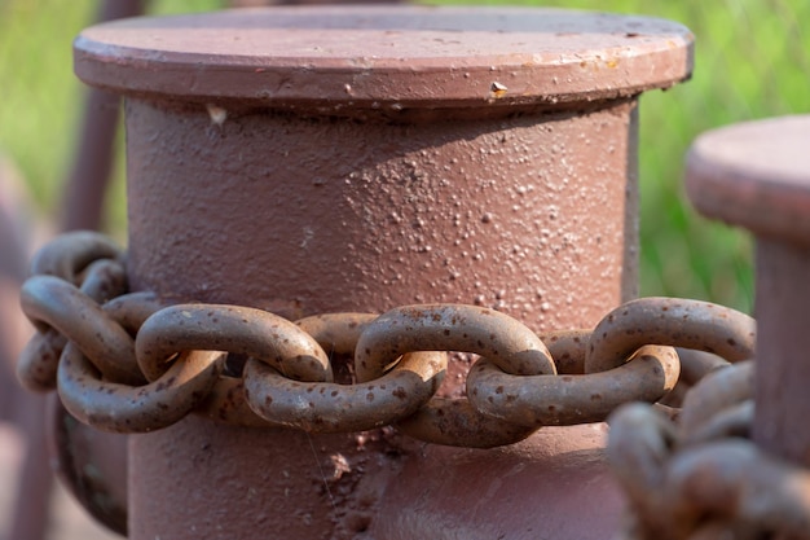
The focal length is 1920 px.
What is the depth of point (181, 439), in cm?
105.5
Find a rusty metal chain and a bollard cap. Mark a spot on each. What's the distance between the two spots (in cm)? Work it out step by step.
Rusty metal chain: pixel (375, 351), depth ≈ 94.8 cm
Bollard cap: pixel (384, 57), depth ≈ 97.1 cm
Offset in the image plane ≈ 14.8 cm
Depth offset = 97.1 - 94.8 = 2.3 cm
Total distance = √(offset in the image plane² + depth offset²) = √(14.8² + 2.3²) = 15.0 cm
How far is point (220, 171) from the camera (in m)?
1.008
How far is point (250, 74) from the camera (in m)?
0.973
